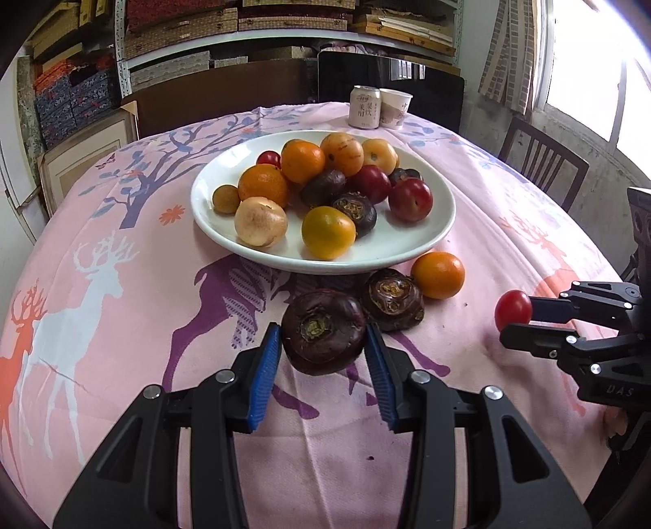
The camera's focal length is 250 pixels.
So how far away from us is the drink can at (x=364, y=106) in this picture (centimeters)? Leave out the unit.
41.7
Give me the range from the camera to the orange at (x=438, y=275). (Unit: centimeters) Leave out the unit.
15.5
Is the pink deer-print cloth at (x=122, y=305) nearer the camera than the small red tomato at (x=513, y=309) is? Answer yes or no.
No.
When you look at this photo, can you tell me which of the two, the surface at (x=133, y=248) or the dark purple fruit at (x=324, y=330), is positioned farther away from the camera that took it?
surface at (x=133, y=248)
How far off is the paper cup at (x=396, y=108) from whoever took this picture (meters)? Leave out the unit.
0.428
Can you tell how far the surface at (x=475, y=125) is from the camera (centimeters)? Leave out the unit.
122.8
